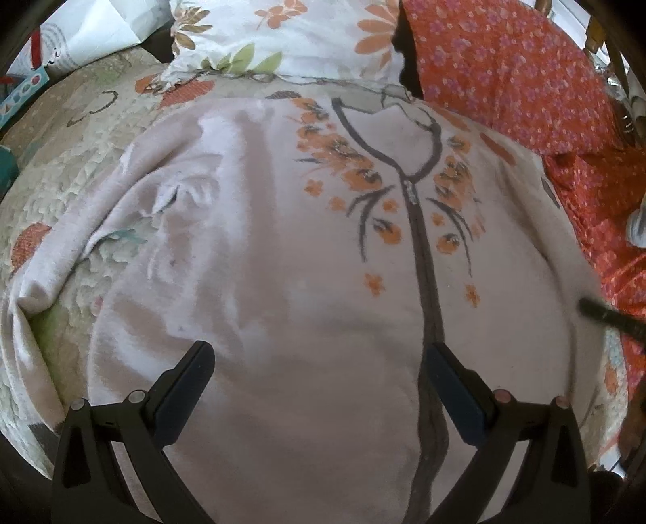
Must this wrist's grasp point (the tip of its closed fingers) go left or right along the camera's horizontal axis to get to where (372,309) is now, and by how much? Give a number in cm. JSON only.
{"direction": "right", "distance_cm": 3.5}

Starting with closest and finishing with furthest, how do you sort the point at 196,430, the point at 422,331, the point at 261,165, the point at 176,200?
the point at 196,430 < the point at 422,331 < the point at 176,200 < the point at 261,165

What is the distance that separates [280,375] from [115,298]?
0.126 metres

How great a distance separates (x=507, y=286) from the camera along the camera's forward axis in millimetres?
187

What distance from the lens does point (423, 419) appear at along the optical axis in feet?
0.423

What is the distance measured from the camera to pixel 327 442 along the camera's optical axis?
117 mm

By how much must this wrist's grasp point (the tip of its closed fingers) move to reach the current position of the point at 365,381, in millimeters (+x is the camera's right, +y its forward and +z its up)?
(28, 8, -34)

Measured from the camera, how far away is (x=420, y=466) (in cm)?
11.0

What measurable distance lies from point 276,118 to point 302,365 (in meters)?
0.263

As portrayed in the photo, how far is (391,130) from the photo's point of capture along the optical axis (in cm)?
27.8

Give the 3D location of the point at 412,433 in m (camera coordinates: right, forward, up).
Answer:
(0.058, 0.122, -0.102)

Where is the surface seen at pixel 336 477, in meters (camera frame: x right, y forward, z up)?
(0.009, 0.104, -0.118)

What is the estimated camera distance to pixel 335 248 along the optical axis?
0.181m

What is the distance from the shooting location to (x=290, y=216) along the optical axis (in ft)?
0.627

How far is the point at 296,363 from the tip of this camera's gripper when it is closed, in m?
0.027

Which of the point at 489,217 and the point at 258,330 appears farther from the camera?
the point at 489,217

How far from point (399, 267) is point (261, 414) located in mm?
135

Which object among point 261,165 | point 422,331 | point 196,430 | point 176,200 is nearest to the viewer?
point 196,430

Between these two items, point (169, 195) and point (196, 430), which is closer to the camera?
point (196, 430)

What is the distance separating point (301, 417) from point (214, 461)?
0.060 m

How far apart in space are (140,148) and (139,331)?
163 mm

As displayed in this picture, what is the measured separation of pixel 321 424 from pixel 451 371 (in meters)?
0.083

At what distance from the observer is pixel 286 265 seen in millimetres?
168

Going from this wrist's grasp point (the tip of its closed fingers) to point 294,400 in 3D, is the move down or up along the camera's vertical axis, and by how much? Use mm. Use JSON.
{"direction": "down", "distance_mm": 41}

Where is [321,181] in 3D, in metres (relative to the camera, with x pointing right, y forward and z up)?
(0.001, 0.211, 0.078)

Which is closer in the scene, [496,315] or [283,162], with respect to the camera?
[496,315]

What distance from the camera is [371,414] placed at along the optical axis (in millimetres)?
128
